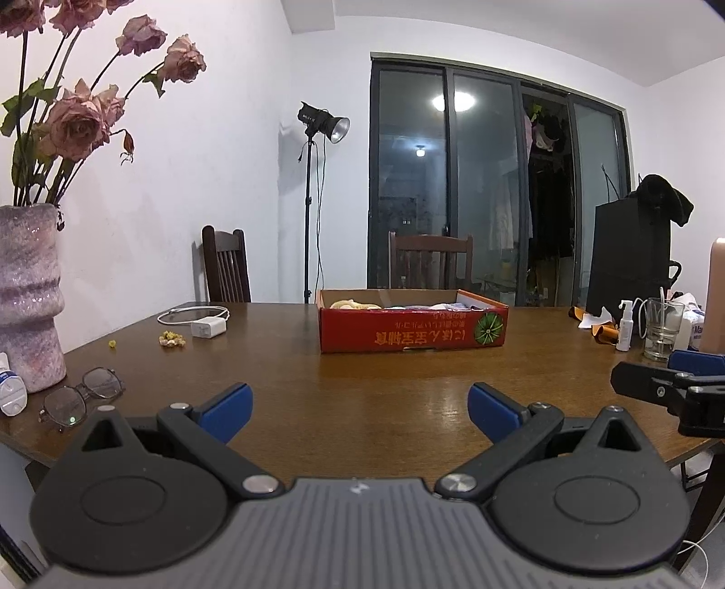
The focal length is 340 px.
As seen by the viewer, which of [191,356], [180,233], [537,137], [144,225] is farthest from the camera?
[537,137]

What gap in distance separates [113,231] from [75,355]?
29.1cm

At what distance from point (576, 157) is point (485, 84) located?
3.099 ft

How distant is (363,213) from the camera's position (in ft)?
7.182

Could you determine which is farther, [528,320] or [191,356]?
[528,320]

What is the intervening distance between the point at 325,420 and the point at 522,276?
2408mm

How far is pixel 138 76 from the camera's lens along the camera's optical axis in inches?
20.93

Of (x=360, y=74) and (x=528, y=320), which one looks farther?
(x=360, y=74)

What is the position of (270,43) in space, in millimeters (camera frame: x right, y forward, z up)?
(-527, 1485, 1506)

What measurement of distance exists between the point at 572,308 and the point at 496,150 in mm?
1897

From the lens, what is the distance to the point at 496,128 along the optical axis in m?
2.201

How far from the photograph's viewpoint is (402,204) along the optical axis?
232.3 cm

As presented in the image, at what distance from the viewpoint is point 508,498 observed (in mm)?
52

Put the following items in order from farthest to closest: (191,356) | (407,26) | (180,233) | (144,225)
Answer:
(407,26) → (180,233) → (144,225) → (191,356)

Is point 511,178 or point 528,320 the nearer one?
point 528,320

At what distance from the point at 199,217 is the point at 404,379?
91.7cm

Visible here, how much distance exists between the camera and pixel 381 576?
0.123 ft

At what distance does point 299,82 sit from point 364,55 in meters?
0.521

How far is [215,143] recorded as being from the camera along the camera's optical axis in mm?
1062

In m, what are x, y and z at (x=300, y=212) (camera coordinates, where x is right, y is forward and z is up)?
(-0.403, 2.165, 0.600)

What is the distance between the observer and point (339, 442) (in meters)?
0.286

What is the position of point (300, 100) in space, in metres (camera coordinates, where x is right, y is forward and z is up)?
(-0.425, 2.034, 1.417)

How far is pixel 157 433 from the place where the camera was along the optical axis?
3.14 inches
